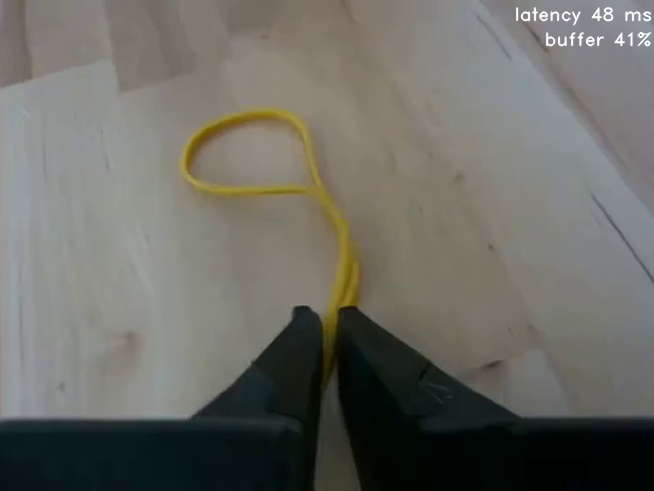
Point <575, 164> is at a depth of 0.126 m.
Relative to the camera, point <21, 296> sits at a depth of 0.109 m.
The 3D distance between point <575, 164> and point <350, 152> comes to 0.061 m.
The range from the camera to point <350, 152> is 0.129 m.
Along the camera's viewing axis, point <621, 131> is 0.130 m out.
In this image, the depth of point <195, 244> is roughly 0.117 m.
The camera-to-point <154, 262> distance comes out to 0.115 m.
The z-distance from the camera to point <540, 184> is 0.124 m.
